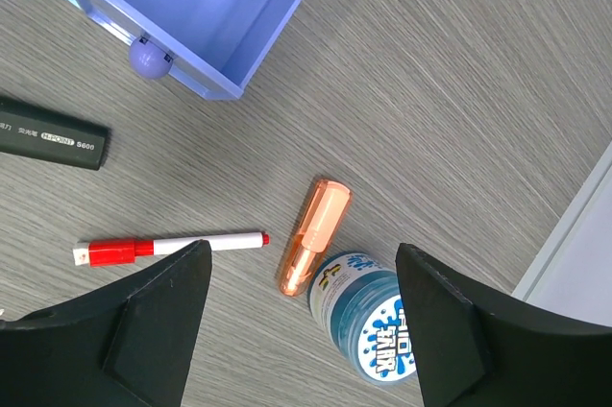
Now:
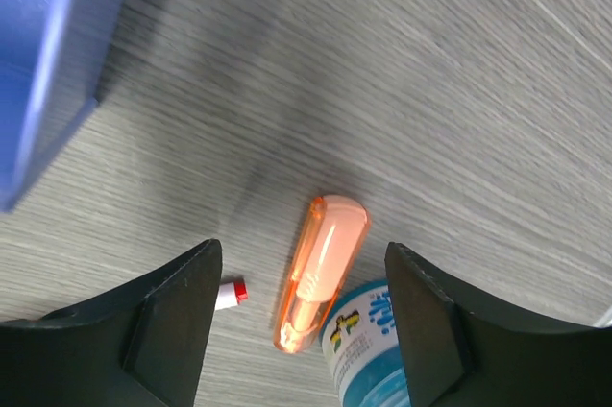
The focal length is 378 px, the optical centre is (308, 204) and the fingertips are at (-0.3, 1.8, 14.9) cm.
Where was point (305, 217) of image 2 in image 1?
[311, 193]
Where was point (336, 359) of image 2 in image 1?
[325, 293]
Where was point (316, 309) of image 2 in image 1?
[312, 258]
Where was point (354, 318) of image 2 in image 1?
[336, 267]
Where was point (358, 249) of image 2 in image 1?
[341, 222]
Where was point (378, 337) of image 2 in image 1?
[354, 272]
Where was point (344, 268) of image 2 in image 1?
[332, 231]
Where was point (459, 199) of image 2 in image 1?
[402, 199]
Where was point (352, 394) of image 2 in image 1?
[336, 311]
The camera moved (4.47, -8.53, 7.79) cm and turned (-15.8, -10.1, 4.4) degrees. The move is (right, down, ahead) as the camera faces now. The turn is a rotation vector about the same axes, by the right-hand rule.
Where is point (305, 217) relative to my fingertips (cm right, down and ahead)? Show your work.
In image 1: (311, 193)
Lens distortion: small
Corrected for the turn = (311, 193) rotated by (15.8, 10.1, -4.4) degrees = (375, 81)
Disparity in y = 81 - 217 = -136 px
Pixels from centre = 81 - 204 = -123 px
Depth = (focal length · move down - pixels from centre · move ahead) / disparity = (378 · (-8.53) - (-123) · 7.79) / (-136) = (-3224.34 - (-958.17)) / (-136) = -2266.17 / (-136) = 16.7 cm
Right of the camera = (x - centre x) · depth / focal length = (305 - 308) · 16.7 / 378 = -0.1 cm
Down from the camera = (y - centre y) · depth / focal length = (217 - 204) · 16.7 / 378 = 0.6 cm
Offset = (right, down, depth) - fingertips = (-0.1, 0.6, 16.7) - (-0.3, 1.8, 14.9) = (0.2, -1.2, 1.8) cm
Is that point where the fingertips would close? no
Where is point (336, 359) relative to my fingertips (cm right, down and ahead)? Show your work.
In image 1: (325, 293)
Lens distortion: small
Corrected for the turn = (325, 293) rotated by (15.8, 10.1, -4.4) degrees = (395, 184)
Disparity in y = 184 - 359 = -175 px
Pixels from centre = 184 - 204 = -20 px
Depth = (focal length · move down - pixels from centre · move ahead) / disparity = (378 · (-8.53) - (-20) · 7.79) / (-175) = (-3224.34 - (-155.8)) / (-175) = -3068.54 / (-175) = 17.5 cm
Right of the camera = (x - centre x) · depth / focal length = (336 - 308) · 17.5 / 378 = 1.3 cm
Down from the camera = (y - centre y) · depth / focal length = (359 - 204) · 17.5 / 378 = 7.2 cm
Offset = (right, down, depth) - fingertips = (1.3, 7.2, 17.5) - (-0.3, 1.8, 14.9) = (1.6, 5.4, 2.6) cm
Is that point where the fingertips would close? no
